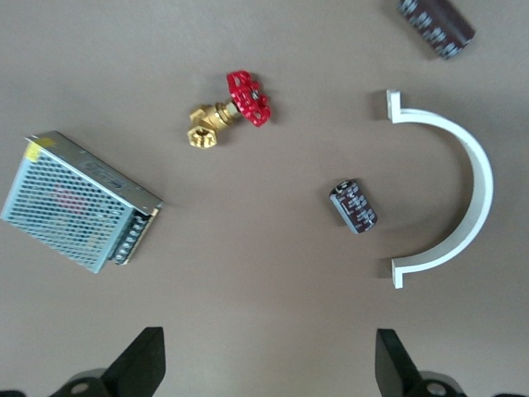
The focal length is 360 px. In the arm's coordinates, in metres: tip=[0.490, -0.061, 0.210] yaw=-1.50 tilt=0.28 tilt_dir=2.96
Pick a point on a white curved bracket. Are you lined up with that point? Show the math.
White curved bracket: pixel (485, 190)
Spot straight below the gripper: (297, 196)
Offset right in the image ≈ 0.177 m
Offset up in the image ≈ 0.017 m
Image right, in the arm's axes = (cos(yaw), sin(yaw)) = (cos(-1.50), sin(-1.50)) = (0.071, -0.997)
Image up, in the arm's axes = (-sin(yaw), cos(yaw)) = (0.997, 0.071)
Move = offset right · image right + offset up · image up = 0.177 · (0.071, -0.997) + 0.017 · (0.997, 0.071) = (0.030, -0.175) m
Target = tip + move = (0.490, -0.061) + (0.030, -0.175) = (0.520, -0.236) m
Length of the move = √(0.030² + (-0.175)²) = 0.178 m
Lined up (within 0.02 m)? 0.178 ≥ 0.02, so no
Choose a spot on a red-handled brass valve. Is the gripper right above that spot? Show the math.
Red-handled brass valve: pixel (239, 106)
Spot straight below the gripper: (297, 196)
Offset right in the image ≈ -0.044 m
Offset up in the image ≈ 0.094 m
Image right, in the arm's axes = (cos(yaw), sin(yaw)) = (cos(-1.50), sin(-1.50)) = (0.071, -0.997)
Image up, in the arm's axes = (-sin(yaw), cos(yaw)) = (0.997, 0.071)
Move = offset right · image right + offset up · image up = -0.044 · (0.071, -0.997) + 0.094 · (0.997, 0.071) = (0.091, 0.051) m
Target = tip + move = (0.490, -0.061) + (0.091, 0.051) = (0.581, -0.010) m
Length of the move = √(0.091² + 0.051²) = 0.104 m
Lined up (within 0.02 m)? 0.104 ≥ 0.02, so no
